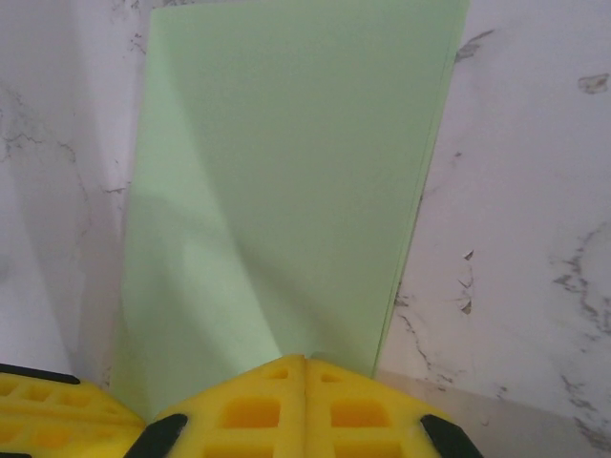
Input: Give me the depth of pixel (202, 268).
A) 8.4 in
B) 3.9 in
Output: B
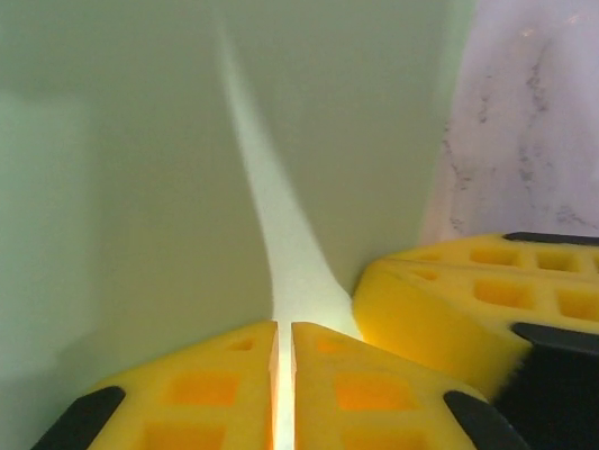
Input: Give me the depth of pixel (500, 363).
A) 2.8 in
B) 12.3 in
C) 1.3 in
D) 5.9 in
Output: A
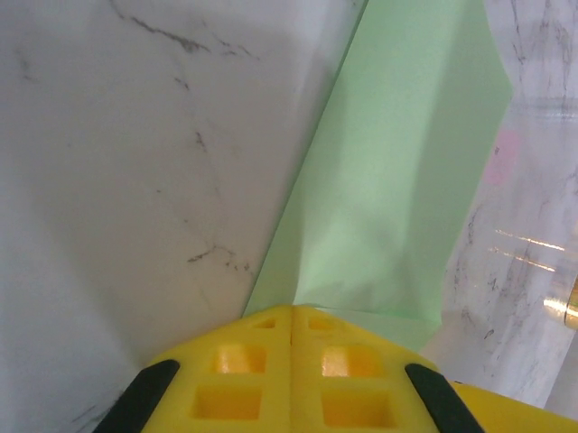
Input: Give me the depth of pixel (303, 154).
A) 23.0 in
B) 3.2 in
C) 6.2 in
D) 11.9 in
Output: B
